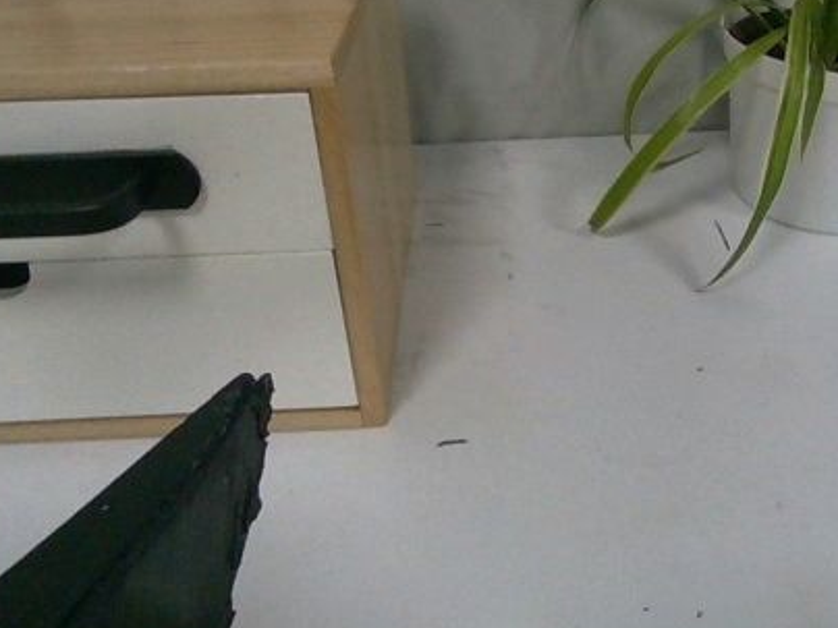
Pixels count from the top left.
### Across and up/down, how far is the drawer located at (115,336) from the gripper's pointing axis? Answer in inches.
left 7.8; down 7.3

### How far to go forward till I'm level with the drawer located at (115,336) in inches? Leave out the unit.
9.1

